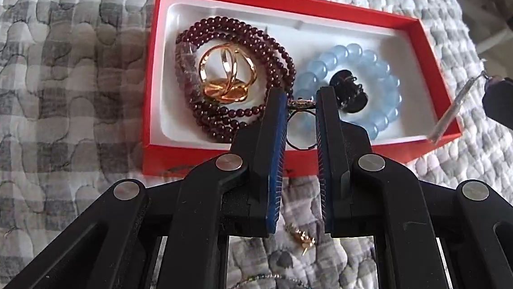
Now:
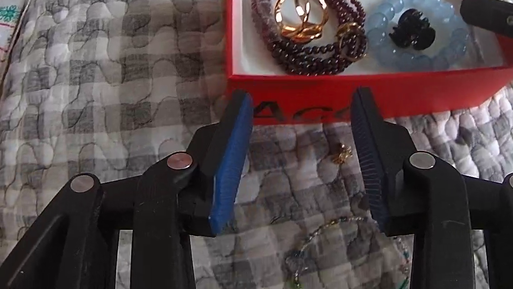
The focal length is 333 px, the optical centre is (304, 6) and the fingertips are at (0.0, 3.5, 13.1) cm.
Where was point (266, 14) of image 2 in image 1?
[190, 69]
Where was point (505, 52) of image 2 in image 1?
[438, 116]
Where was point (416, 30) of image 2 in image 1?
[347, 96]
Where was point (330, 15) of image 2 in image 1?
[258, 73]
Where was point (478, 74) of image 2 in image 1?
[408, 146]
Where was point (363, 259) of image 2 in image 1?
out of view
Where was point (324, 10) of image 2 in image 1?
[253, 70]
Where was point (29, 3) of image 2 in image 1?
out of view
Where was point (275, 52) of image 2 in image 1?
[197, 113]
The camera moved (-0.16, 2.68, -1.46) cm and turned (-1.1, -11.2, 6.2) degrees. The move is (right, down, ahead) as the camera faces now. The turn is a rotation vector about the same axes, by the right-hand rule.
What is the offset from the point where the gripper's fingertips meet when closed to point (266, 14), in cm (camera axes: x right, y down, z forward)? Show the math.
Match in image 1: (190, 69)
Lens distortion: small
With the camera's turn undone = (190, 69) rotated by (1.1, 11.2, -6.2) degrees = (266, 68)
Shift in y = 68 - 14 = 54 px
Pixels from centre = 68 - 6 = 62 px
Depth = (focal length * move down - pixels from centre * move ahead) / shift = (333 * 2.68 - 62 * (-1.46)) / 54 = (892.44 - (-90.52)) / 54 = 982.96 / 54 = 18.2 cm
Right of the camera = (x - centre x) * depth / focal length = (266 - 304) * 18.2 / 333 = -2.1 cm
Down from the camera = (y - centre y) * depth / focal length = (14 - 6) * 18.2 / 333 = 0.4 cm
From the fingertips = (right, down, depth) - fingertips = (-2.1, 0.4, 18.2) - (0.0, 3.5, 13.1) = (-2.1, -3.1, 5.1) cm
Between the fingers? no
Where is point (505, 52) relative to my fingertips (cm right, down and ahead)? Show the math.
Match in image 1: (438, 116)
Lens distortion: too large to triangulate
Estimated depth: about 19.3 cm
Right of the camera: about 13.5 cm
Down from the camera: about 3.0 cm
From the fingertips = (right, down, depth) - fingertips = (13.5, 3.0, 19.3) - (0.0, 3.5, 13.1) = (13.5, -0.5, 6.2) cm
Between the fingers? no
